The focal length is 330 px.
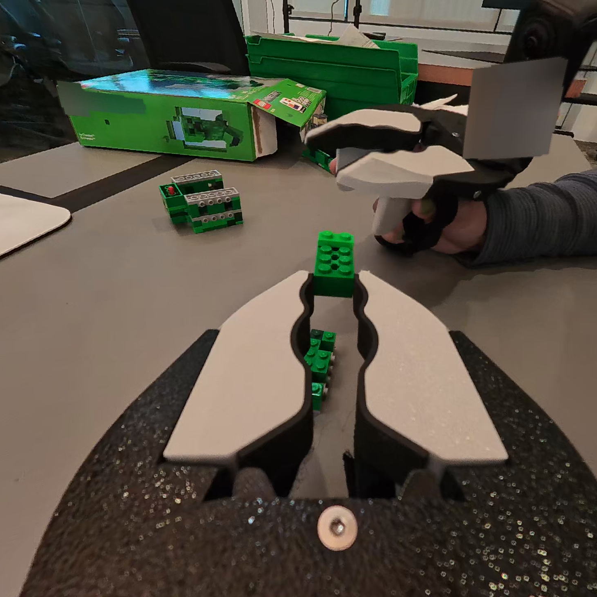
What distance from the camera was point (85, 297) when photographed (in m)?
0.264

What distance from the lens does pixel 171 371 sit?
0.279 feet

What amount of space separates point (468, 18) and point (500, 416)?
4427 millimetres

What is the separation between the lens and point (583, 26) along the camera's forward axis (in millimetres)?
161

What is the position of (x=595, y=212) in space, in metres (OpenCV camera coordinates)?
(0.266, -0.077, 0.265)

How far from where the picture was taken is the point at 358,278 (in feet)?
0.389

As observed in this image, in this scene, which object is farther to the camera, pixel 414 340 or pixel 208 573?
pixel 414 340

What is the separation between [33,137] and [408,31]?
11.662ft

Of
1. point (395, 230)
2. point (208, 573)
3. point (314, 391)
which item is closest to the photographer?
point (208, 573)

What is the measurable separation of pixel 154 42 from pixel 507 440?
1.447 metres

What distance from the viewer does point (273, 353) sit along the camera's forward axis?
0.288ft

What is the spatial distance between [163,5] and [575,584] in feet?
5.110

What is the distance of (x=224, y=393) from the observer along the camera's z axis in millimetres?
78

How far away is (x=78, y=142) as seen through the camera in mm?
539

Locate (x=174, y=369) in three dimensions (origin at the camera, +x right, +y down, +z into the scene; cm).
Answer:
(-2.9, 1.8, 8.6)

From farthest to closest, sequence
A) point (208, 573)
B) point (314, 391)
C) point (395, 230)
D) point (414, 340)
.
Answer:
point (395, 230) > point (314, 391) > point (414, 340) > point (208, 573)

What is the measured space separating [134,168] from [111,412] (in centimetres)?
37.6

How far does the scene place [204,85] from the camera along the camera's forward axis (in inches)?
19.58

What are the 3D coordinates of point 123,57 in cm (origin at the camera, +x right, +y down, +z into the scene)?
(-147.5, -208.4, 305.5)

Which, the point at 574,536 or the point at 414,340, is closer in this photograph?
the point at 574,536

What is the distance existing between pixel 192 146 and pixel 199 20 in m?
1.115

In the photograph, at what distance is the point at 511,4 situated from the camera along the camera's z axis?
1.944 meters

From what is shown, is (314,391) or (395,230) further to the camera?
(395,230)
